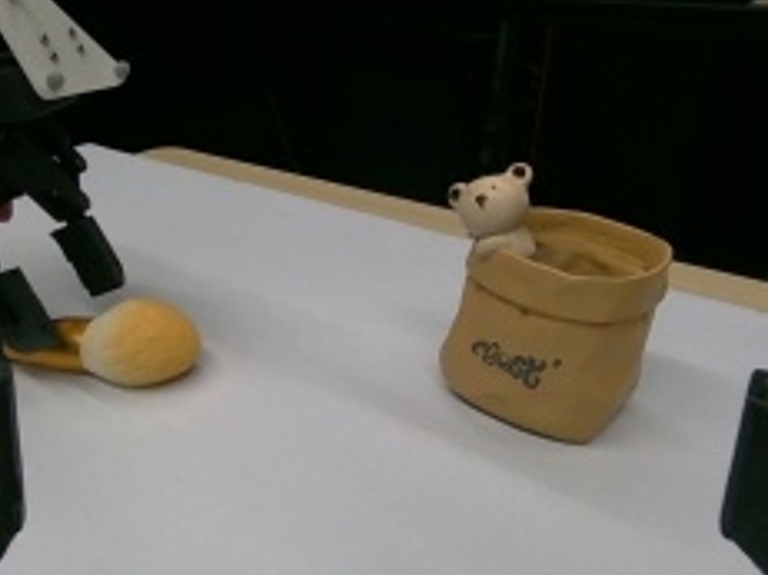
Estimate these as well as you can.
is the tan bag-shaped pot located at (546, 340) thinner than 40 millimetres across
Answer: No
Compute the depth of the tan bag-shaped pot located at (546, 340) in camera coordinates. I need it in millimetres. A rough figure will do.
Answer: 281 millimetres
